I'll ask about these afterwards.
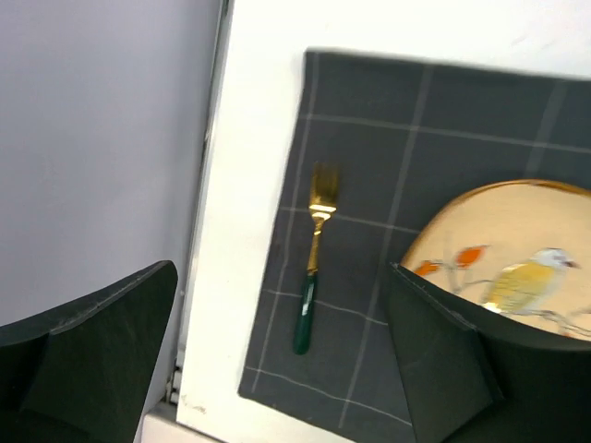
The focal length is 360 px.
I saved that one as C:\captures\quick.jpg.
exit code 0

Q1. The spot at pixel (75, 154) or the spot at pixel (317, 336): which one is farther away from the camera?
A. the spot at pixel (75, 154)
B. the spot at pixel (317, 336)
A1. B

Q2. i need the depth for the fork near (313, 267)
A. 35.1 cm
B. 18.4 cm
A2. A

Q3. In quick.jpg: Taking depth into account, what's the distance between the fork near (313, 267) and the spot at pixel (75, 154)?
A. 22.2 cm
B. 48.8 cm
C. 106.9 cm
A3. A

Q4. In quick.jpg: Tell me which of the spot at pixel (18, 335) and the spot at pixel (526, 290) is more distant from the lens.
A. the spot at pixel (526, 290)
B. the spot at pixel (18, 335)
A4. A

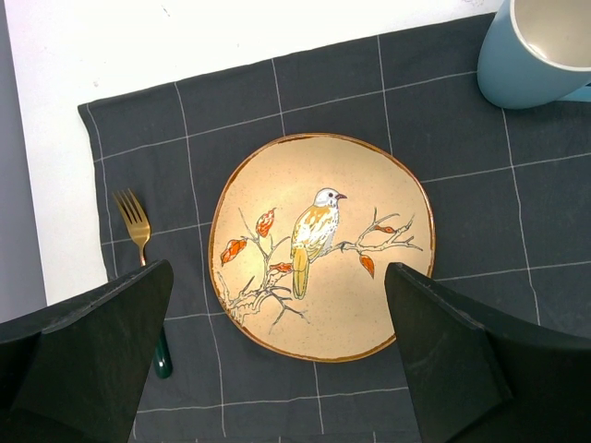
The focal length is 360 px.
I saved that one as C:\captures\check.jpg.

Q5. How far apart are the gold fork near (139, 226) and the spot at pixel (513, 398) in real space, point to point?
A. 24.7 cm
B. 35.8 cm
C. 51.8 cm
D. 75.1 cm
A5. B

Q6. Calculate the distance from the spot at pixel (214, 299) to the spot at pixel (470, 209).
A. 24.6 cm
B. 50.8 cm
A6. A

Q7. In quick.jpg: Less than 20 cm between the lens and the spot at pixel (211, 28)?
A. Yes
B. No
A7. B

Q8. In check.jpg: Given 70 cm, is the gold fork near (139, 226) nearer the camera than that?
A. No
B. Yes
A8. B

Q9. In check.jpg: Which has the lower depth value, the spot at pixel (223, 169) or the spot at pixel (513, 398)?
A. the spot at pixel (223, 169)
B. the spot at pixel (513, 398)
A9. B

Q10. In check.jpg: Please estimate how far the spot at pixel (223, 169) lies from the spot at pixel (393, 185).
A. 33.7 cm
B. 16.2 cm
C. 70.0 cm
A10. B

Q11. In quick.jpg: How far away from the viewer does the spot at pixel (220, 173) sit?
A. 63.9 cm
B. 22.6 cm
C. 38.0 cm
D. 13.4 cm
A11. C

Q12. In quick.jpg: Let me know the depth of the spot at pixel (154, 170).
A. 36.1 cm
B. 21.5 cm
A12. A

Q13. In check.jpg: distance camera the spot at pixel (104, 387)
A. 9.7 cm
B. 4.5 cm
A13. A

